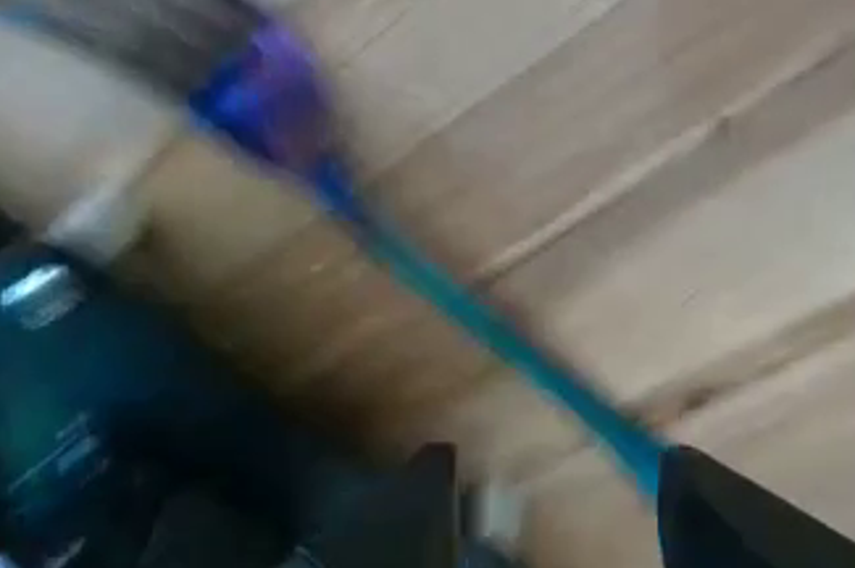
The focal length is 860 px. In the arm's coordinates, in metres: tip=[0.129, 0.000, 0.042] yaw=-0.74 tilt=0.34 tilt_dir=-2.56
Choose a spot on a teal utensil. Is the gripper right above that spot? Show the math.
Teal utensil: pixel (440, 298)
Where the gripper would land: (579, 257)
Gap right in the image ≈ -0.026 m
Gap up in the image ≈ -0.012 m
Image right, in the arm's axes = (cos(yaw), sin(yaw)) = (cos(-0.74), sin(-0.74)) = (0.738, -0.674)
Image up, in the arm's axes = (-sin(yaw), cos(yaw)) = (0.674, 0.738)
Move = gap right * image right + gap up * image up = -0.026 * (0.738, -0.674) + (-0.012) * (0.674, 0.738) = (-0.027, 0.009) m
Goal = tip + move = (0.129, 0.000) + (-0.027, 0.009) = (0.102, 0.009) m
Length of the move = sqrt((-0.027)^2 + 0.009^2) = 0.028 m
Lined up (within 0.02 m)? 0.028 >= 0.02, so no
